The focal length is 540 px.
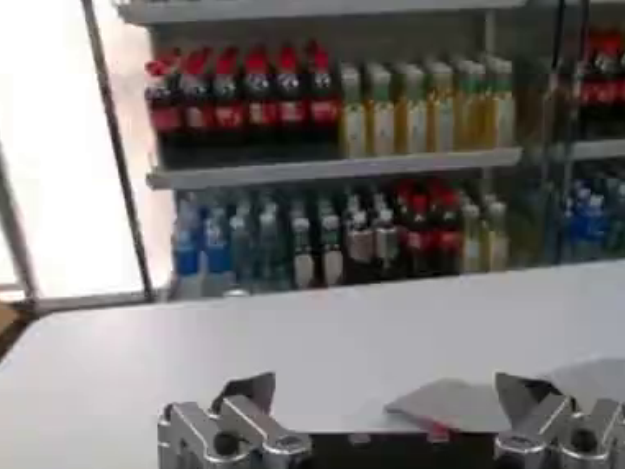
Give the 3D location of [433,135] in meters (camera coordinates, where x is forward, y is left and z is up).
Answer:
(1.283, -0.292, 0.236)

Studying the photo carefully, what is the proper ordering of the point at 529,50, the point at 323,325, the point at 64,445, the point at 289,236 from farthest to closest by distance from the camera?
the point at 289,236 > the point at 529,50 > the point at 323,325 > the point at 64,445

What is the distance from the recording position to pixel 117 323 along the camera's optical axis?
531 mm

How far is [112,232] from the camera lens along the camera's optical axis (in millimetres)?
2011

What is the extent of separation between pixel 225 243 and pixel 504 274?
2.882 feet

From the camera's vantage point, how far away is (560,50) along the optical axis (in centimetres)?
109.3

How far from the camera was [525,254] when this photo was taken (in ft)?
4.37

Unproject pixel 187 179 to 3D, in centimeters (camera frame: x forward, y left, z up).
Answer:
(126.7, 28.1, 12.4)

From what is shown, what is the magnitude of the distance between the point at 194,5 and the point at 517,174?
84.6 cm

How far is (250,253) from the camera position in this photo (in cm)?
135.3

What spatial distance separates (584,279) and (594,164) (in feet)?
3.71

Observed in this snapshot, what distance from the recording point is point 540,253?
1.28m

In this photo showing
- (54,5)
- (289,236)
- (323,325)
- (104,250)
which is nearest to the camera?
(323,325)

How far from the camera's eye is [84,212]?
6.503ft

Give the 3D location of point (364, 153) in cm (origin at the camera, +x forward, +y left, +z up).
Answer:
(128.7, -12.7, 19.1)

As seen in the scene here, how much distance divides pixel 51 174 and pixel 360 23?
116.8 centimetres

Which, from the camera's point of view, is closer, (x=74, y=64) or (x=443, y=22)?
(x=443, y=22)

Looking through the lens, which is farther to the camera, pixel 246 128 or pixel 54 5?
pixel 54 5

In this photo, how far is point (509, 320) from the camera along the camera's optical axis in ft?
1.58

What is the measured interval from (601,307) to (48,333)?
1.716 feet

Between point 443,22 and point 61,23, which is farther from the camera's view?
point 61,23

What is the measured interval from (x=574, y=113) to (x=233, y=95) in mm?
747

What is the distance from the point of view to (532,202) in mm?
1271
